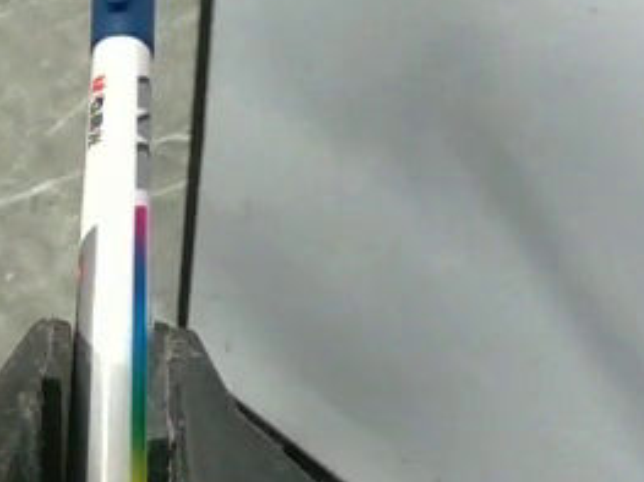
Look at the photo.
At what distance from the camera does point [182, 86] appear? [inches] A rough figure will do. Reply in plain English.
It's roughly 20 inches from the lens.
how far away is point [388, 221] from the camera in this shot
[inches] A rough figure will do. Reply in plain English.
12 inches from the camera.
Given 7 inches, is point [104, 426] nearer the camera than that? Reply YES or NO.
YES
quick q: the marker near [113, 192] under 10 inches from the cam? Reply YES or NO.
YES
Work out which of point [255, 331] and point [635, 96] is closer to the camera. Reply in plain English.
Point [635, 96] is the nearer one.
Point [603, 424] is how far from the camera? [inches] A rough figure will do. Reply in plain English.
I'd estimate 11 inches.
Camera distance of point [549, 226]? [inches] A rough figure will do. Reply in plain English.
11 inches or so.
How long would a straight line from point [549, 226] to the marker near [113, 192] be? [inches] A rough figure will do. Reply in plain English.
6 inches
